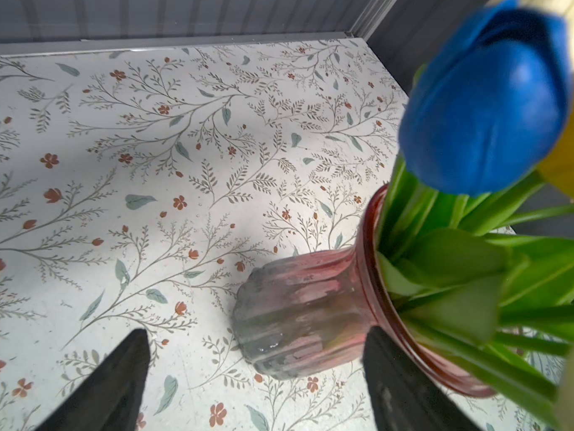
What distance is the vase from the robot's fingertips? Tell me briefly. The vase sits 110 mm from the gripper's fingertips.
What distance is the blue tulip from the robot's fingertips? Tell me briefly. The blue tulip sits 89 mm from the gripper's fingertips.
